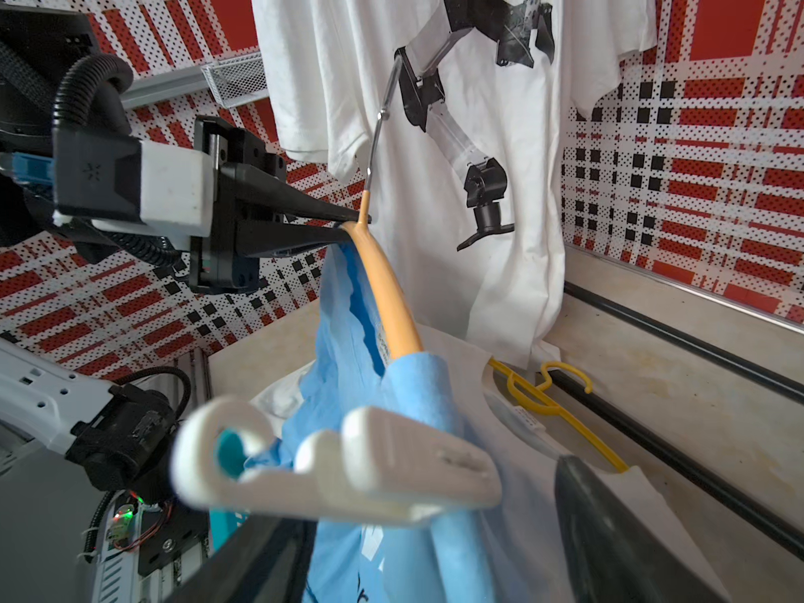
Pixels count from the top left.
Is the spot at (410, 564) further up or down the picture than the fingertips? down
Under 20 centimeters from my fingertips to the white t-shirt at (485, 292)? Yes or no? no
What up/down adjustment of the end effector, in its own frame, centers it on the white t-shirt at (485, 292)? down: 13.4 centimeters
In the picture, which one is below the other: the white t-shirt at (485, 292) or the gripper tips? the gripper tips
